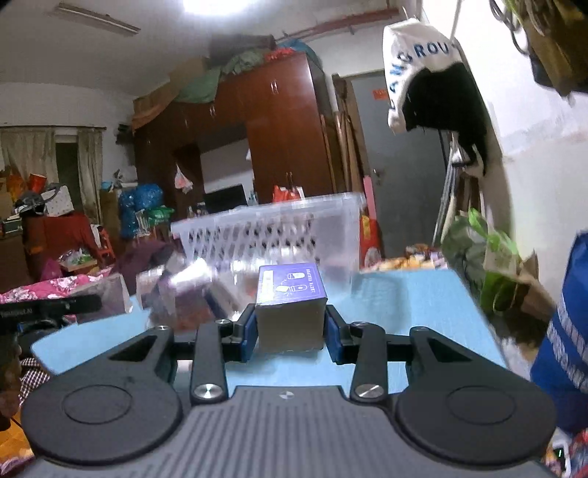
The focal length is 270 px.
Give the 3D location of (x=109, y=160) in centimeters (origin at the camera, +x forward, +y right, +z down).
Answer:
(320.8, -266.5, -121.3)

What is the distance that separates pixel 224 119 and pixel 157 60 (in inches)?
63.37

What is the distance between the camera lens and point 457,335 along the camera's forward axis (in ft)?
0.69

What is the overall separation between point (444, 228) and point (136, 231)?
10.474 feet

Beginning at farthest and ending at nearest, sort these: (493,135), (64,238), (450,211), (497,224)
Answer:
(64,238), (450,211), (497,224), (493,135)

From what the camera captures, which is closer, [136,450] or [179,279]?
[136,450]

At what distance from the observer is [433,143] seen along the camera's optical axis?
2278 mm

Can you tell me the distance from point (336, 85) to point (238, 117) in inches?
45.00

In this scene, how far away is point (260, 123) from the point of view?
2.54 meters

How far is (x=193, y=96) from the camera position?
2728 mm

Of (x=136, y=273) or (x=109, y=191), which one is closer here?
(x=136, y=273)

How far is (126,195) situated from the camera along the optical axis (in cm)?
301.8

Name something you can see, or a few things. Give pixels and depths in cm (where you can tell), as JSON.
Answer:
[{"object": "small purple-topped cardboard box", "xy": [291, 309], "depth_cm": 11.6}, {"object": "clear perforated plastic basket", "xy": [272, 228]}, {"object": "pale blue table", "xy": [404, 294], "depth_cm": 32.3}]

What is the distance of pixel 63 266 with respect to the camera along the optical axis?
2084mm

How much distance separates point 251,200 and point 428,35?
8.114 ft

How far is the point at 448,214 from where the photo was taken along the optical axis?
1.55m

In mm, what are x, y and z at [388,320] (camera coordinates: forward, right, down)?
(270, 102, 81)

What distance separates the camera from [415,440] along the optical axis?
0.04 m
